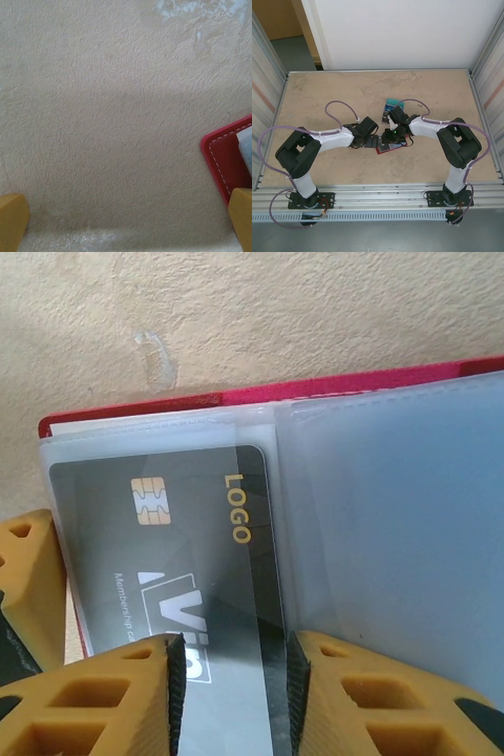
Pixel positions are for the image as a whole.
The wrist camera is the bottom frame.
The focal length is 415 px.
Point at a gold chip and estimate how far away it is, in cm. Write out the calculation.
Position in the image: (150, 502)
Opposite edges: (146, 476), (155, 525)
Apparent size = √((155 − 146)² + (525 − 476)²) = 50 px
Real size ≈ 1.1 cm
Depth = focal length × real size / apparent size = 415 × 1.1 / 50 = 9.1 cm
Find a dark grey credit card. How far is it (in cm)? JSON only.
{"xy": [164, 525], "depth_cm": 9.1}
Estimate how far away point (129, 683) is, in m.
0.070
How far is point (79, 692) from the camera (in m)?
0.071
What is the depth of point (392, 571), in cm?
7.4
